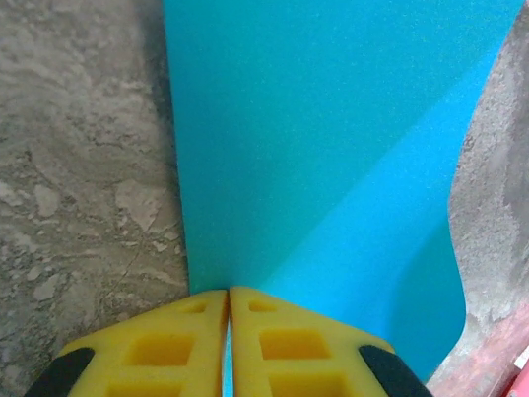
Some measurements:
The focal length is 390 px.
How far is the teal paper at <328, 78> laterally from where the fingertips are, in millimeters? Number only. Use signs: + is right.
21
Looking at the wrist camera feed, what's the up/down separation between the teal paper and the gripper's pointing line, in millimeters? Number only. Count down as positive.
-53
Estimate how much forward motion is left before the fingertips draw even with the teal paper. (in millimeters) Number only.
9
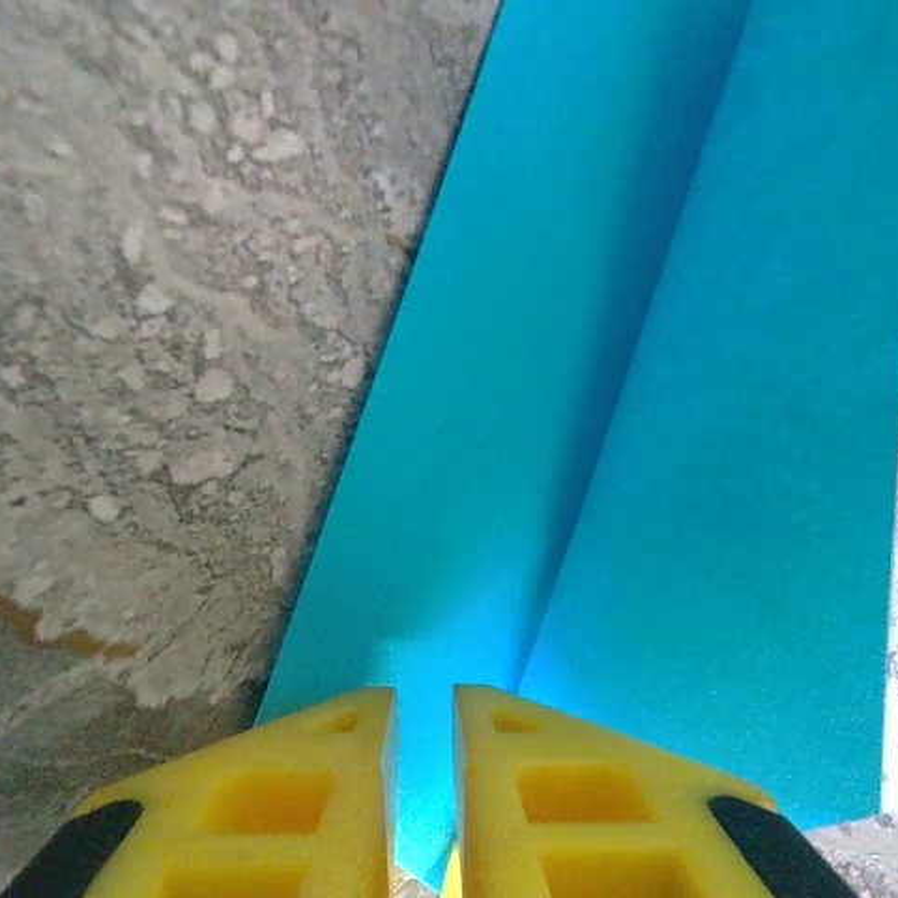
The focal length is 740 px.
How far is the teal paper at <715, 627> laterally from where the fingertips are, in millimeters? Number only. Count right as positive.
38
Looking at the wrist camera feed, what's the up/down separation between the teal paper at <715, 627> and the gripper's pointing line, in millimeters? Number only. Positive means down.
-11
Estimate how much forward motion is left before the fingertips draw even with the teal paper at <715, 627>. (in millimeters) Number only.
6
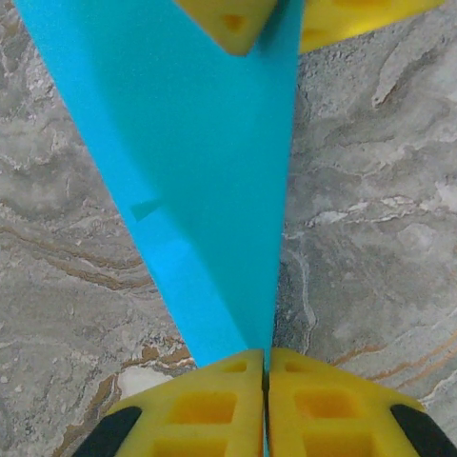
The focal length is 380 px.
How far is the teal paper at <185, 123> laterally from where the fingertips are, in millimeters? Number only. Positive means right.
-24
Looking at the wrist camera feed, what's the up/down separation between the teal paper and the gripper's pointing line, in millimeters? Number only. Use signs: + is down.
-52
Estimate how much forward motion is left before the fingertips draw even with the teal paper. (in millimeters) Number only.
47
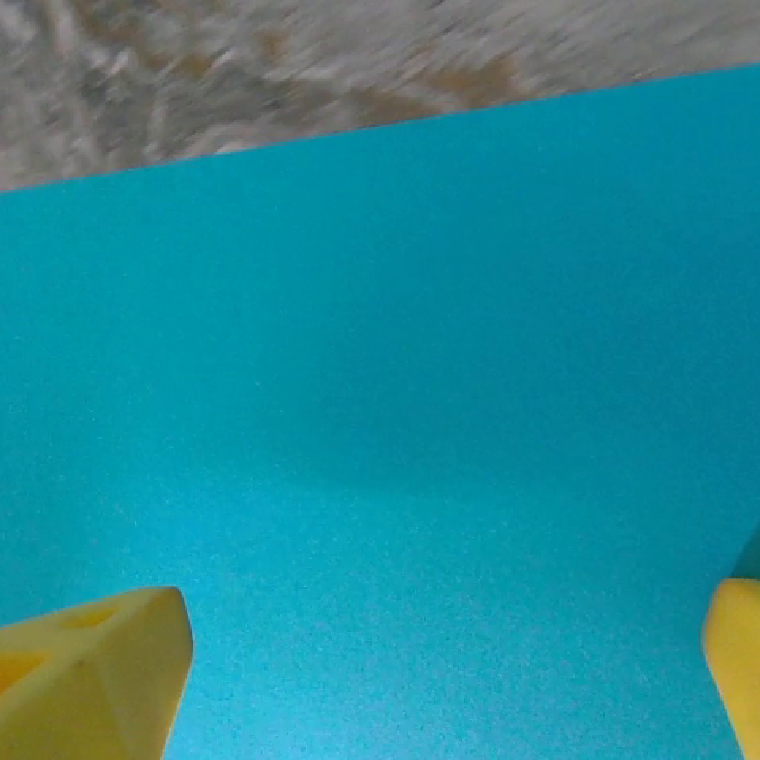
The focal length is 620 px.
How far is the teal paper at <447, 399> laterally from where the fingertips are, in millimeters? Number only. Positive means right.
-1
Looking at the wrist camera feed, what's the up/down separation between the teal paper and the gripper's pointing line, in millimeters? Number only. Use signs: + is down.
-26
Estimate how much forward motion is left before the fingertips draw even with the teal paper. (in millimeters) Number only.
21
